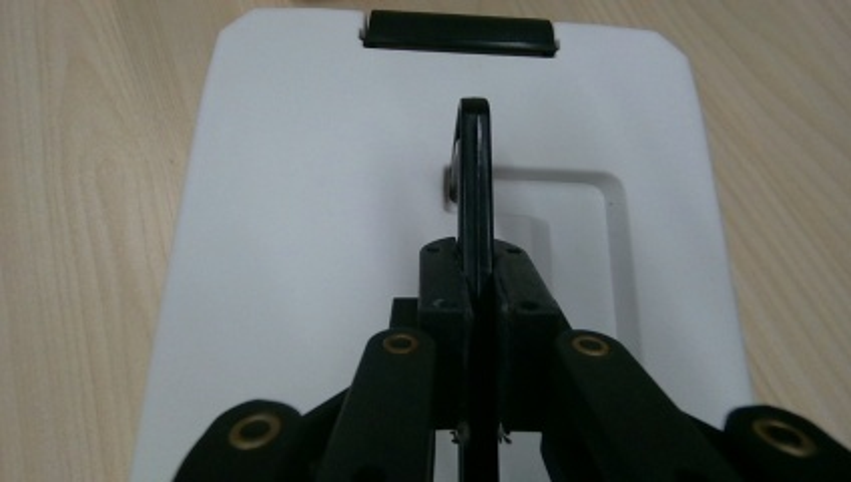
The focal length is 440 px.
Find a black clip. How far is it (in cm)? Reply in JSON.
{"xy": [458, 31], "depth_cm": 15.5}
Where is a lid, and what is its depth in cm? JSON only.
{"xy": [302, 221], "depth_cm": 13.6}
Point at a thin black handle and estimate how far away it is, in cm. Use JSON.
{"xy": [474, 165], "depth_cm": 10.0}
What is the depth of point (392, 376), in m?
0.063
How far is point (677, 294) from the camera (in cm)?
13.6
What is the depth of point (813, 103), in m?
0.193
